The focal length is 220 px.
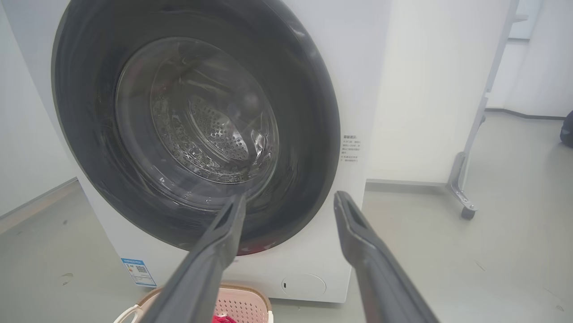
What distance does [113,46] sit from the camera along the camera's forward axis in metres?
0.283

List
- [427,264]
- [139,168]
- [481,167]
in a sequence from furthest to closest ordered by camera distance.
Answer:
[481,167]
[427,264]
[139,168]

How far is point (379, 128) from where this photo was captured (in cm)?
81.7

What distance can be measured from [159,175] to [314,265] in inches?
14.62

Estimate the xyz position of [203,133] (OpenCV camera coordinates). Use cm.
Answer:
(-17.4, -9.8, 46.3)

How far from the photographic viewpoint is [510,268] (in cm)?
52.2

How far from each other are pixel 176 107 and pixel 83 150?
0.164m

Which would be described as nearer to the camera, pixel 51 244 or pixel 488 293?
pixel 488 293

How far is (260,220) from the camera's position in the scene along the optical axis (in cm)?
40.0

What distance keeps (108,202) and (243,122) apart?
0.296m

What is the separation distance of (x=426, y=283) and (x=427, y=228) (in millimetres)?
221

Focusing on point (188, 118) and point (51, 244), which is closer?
point (188, 118)

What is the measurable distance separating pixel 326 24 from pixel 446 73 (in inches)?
26.24

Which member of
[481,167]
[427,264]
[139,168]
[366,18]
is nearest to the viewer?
[366,18]

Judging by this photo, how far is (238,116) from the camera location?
42.2cm

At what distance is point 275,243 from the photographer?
0.411 meters

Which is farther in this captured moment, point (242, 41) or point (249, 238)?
point (249, 238)

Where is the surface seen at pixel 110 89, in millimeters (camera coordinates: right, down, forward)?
(-261, -134, 321)

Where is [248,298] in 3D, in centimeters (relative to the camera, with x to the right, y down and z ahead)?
(-8.0, 25.2, 46.9)

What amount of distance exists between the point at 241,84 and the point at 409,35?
0.608 metres

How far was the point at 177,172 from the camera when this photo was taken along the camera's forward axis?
1.529 ft

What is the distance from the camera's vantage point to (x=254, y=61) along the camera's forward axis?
0.274 meters

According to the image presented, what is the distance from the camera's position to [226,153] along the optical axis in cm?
48.0
